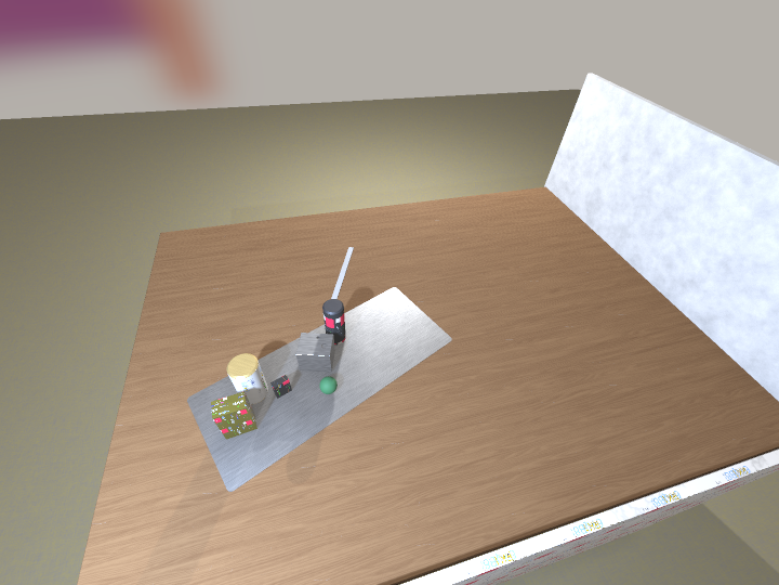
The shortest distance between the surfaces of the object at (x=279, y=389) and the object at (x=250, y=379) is 1.5cm.
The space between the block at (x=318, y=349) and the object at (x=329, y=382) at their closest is 2.9cm.
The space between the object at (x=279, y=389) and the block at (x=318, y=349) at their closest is 4.7cm.
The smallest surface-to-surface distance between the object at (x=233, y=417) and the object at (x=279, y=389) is 5.8cm.
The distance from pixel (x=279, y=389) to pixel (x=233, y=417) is 12.5cm.
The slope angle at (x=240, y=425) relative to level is 90 degrees.
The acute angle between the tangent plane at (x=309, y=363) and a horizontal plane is 90 degrees.
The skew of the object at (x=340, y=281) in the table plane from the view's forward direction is 5 degrees.
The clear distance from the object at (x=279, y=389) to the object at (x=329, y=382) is 6.8cm.
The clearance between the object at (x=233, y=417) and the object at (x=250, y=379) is 2.2cm.
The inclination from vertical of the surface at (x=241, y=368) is 90 degrees.
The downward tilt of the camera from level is 46 degrees.
